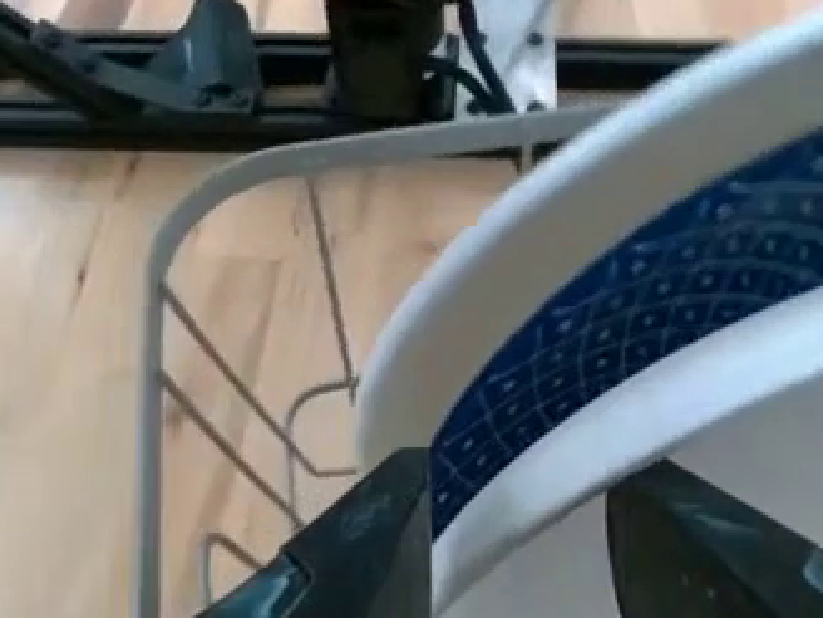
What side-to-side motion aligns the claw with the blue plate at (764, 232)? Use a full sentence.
To be in line with the blue plate at (764, 232), the fingertips should slide 4.0 cm right.
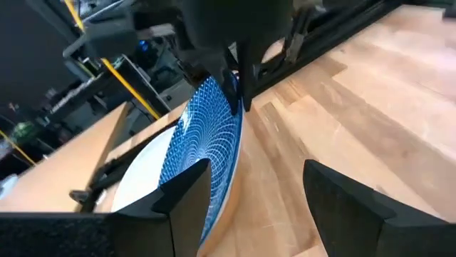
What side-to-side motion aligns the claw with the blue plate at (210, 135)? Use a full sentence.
To be in line with the blue plate at (210, 135), the fingertips should slide 3.3 cm left.
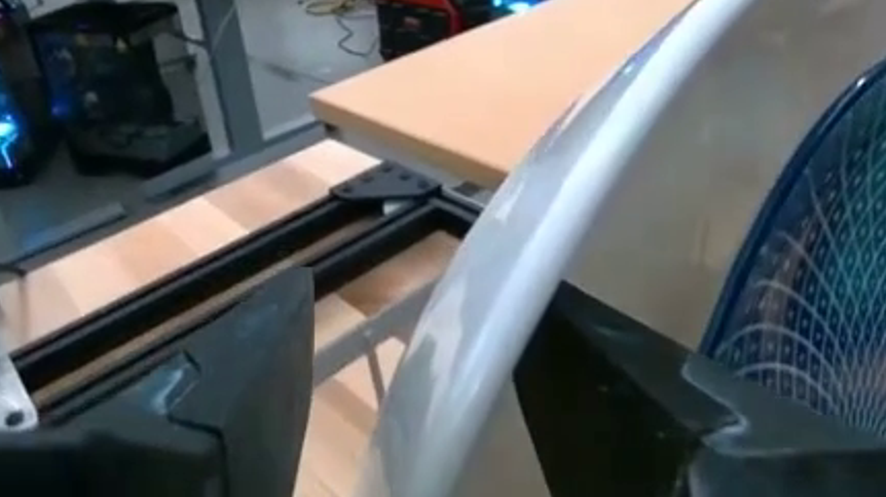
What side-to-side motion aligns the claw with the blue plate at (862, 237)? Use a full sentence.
To be in line with the blue plate at (862, 237), the fingertips should slide 9.2 cm right.
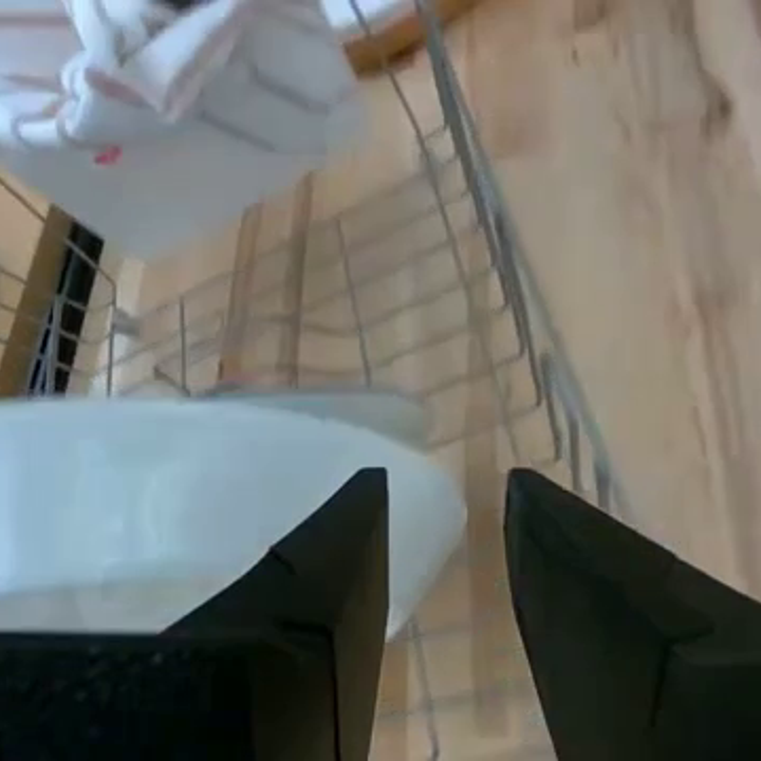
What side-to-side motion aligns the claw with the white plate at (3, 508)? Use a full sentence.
To be in line with the white plate at (3, 508), the fingertips should slide 8.4 cm left.
